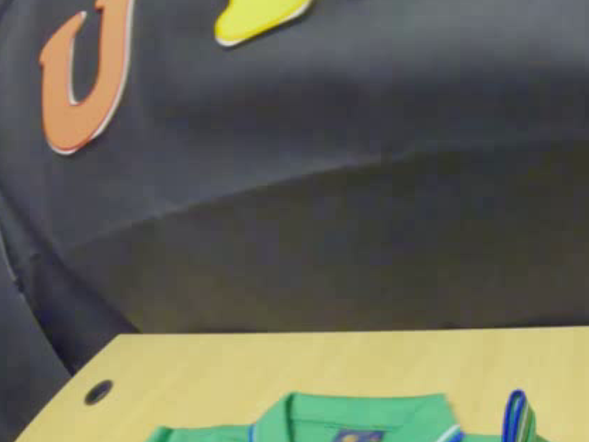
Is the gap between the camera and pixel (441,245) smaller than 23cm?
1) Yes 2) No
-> 2) No
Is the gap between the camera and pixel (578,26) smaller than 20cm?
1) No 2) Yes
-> 1) No
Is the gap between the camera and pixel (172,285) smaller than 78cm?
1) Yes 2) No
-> 1) Yes
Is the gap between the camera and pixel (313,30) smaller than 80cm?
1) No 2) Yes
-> 2) Yes
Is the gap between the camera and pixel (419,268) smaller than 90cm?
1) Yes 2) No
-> 1) Yes
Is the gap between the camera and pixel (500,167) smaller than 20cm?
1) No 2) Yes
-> 1) No
